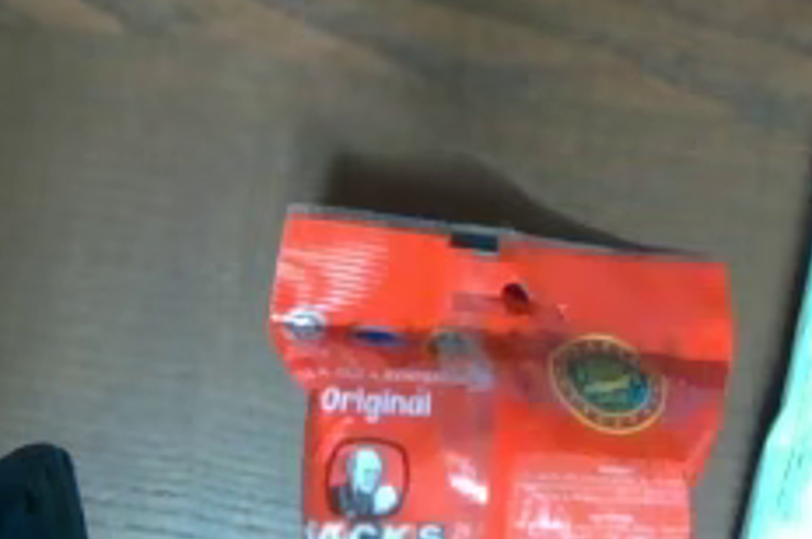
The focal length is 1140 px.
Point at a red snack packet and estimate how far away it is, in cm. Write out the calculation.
Location: (509, 358)
Edge pixels: (302, 474), (694, 474)
Size in pixels = 694 - 302 = 392 px
Real size ≈ 8.8 cm
Depth = focal length · real size / size in pixels = 1140 · 8.8 / 392 = 25.6 cm
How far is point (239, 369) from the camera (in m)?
0.283
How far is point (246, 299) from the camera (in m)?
0.286
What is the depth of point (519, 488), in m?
0.249
